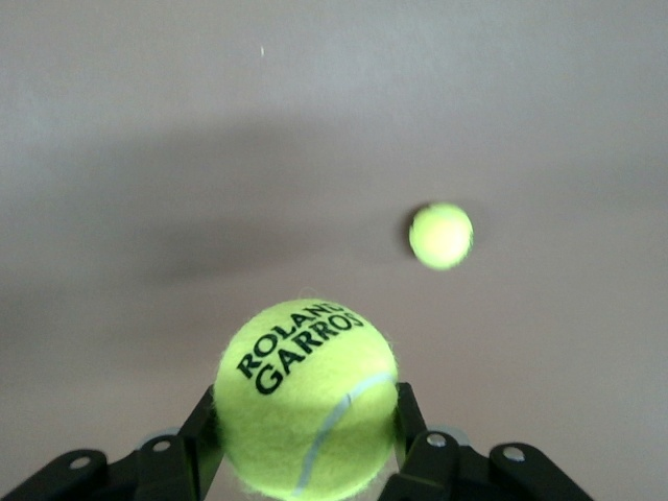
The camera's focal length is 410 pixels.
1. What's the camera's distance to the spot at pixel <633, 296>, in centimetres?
Roughly 52.1 centimetres from the viewpoint.
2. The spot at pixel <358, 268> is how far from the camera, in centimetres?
48.1 centimetres, roughly.
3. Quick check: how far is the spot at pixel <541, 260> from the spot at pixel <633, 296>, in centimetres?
Around 14.6 centimetres.
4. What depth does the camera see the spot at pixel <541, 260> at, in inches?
About 19.4 inches.
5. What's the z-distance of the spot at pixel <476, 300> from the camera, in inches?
The spot at pixel <476, 300> sits about 20.0 inches away.
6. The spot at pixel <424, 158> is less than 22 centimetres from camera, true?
no
